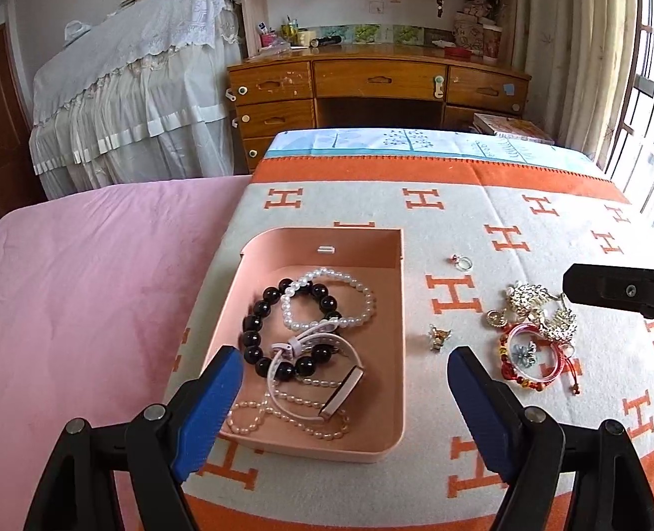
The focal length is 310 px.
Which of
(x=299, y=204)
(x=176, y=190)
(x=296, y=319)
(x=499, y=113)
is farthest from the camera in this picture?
(x=499, y=113)

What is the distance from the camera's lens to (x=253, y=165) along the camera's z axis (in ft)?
4.305

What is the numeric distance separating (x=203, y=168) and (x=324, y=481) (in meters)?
1.310

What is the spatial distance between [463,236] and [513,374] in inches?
6.49

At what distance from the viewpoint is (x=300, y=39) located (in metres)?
1.161

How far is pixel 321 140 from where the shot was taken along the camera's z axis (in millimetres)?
503

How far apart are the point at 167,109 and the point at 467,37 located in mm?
1371

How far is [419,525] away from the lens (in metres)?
0.134

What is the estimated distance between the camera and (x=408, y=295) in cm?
26.2

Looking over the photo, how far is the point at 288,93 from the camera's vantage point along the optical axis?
1.047 metres

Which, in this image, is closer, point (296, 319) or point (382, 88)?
point (296, 319)

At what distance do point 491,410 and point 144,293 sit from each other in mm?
536

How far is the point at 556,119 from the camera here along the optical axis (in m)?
0.757

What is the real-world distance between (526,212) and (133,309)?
0.609 meters

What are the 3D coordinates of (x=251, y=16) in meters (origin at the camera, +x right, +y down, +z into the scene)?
(-0.360, -1.136, 1.030)

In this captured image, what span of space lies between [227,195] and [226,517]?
601 millimetres

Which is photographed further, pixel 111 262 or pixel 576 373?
pixel 111 262

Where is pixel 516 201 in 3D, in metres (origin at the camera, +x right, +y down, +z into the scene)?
(0.251, -0.087, 0.347)

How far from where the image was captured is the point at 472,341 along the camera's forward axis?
223 mm

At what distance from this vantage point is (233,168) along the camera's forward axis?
4.473 feet

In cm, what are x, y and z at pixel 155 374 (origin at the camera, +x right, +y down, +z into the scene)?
(-23.9, 14.9, 35.8)

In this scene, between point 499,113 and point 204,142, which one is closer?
point 499,113

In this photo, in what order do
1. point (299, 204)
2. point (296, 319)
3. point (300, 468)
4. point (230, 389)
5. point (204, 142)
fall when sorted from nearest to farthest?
1. point (230, 389)
2. point (300, 468)
3. point (296, 319)
4. point (299, 204)
5. point (204, 142)
